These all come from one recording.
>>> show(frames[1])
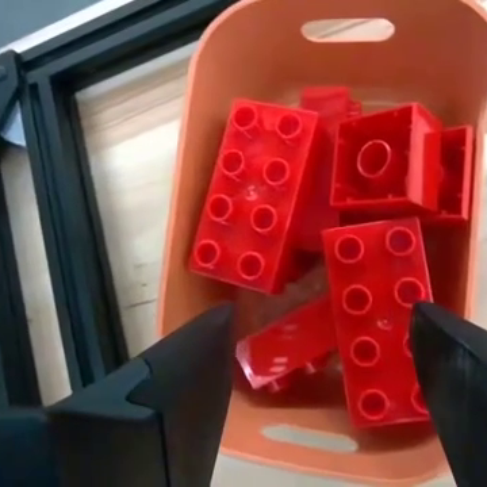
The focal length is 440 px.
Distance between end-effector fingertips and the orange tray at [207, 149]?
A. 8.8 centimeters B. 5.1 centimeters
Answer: A
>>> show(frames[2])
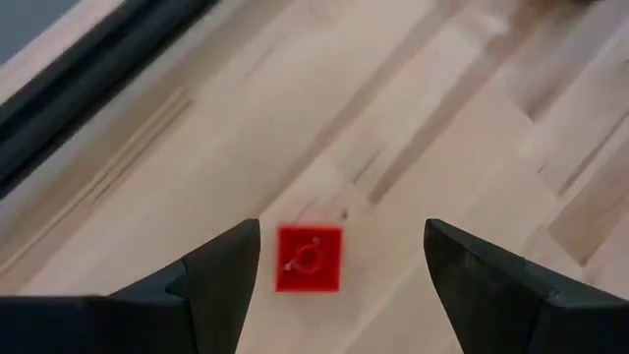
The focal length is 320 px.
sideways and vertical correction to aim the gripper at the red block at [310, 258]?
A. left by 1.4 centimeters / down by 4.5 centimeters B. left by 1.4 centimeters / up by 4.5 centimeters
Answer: A
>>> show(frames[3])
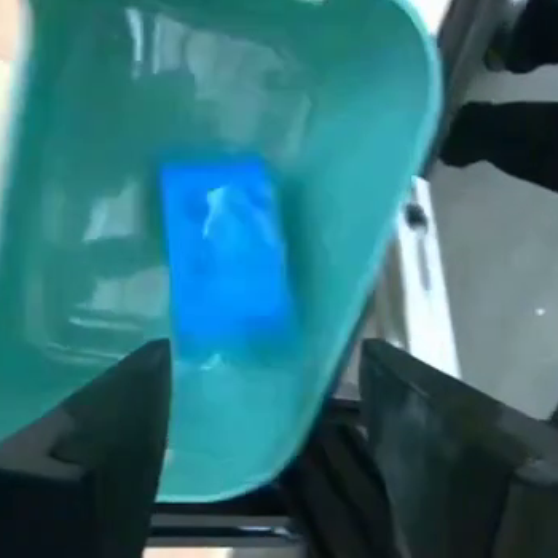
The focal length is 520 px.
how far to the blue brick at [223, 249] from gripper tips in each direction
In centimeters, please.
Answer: Left by 1.0 centimeters / up by 0.8 centimeters / forward by 5.8 centimeters.
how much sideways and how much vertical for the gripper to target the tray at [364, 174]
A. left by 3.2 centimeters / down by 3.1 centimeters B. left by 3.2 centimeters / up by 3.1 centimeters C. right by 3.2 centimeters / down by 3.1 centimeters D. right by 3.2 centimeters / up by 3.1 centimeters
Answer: D
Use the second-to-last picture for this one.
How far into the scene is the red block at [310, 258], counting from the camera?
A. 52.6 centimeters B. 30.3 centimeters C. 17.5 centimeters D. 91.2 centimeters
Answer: C
